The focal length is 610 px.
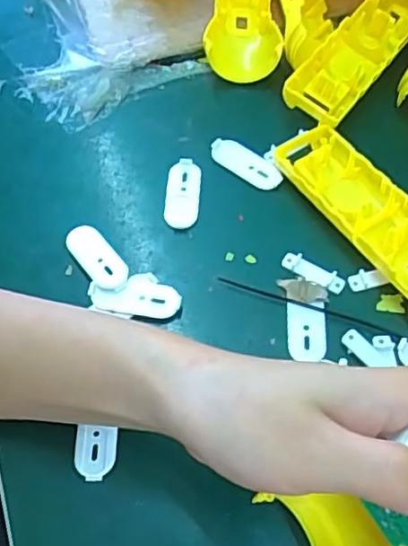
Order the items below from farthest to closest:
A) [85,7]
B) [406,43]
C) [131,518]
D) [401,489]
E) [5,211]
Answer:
[85,7]
[406,43]
[5,211]
[131,518]
[401,489]

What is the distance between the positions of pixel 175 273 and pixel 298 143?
0.116 metres

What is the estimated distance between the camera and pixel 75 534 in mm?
281

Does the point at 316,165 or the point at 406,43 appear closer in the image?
the point at 316,165

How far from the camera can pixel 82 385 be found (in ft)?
0.820

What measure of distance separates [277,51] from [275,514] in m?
0.287

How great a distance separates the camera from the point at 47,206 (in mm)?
372

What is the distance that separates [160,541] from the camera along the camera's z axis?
28.0 cm

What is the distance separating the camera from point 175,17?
44.8 cm

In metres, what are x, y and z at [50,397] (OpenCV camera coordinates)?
(-0.065, 0.053, 0.257)

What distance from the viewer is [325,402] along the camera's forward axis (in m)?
0.202

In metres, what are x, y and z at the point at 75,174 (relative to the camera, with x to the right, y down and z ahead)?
(-0.081, -0.062, 0.387)

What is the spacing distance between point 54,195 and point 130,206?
48 millimetres

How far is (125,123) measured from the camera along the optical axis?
0.412 metres

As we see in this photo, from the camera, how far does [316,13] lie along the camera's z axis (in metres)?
0.439

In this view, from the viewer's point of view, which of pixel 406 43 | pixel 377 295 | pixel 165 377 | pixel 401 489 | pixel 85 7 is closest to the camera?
pixel 401 489

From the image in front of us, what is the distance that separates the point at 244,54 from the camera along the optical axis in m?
0.433

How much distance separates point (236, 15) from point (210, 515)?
342 millimetres

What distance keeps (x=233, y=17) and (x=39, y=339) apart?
290mm

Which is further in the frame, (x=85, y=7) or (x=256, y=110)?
(x=85, y=7)

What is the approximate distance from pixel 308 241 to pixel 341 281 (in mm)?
31

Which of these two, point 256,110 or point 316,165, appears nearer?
point 316,165

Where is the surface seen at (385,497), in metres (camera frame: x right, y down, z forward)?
(0.057, 0.071, 0.190)
